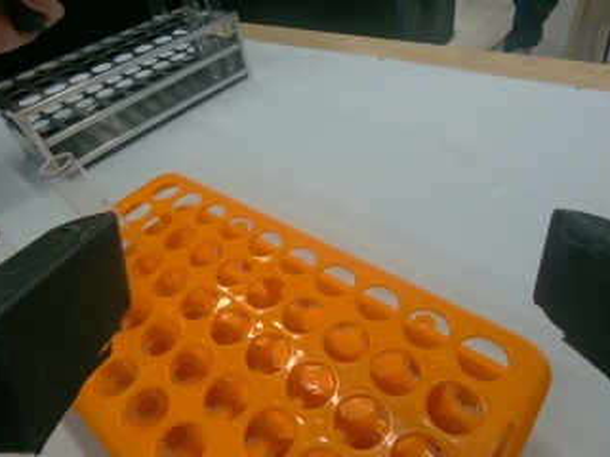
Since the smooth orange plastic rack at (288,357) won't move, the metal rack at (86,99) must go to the right in the image to meet it.
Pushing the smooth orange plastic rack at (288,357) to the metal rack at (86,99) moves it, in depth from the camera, farther
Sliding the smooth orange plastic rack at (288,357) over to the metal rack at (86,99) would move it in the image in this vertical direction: up.
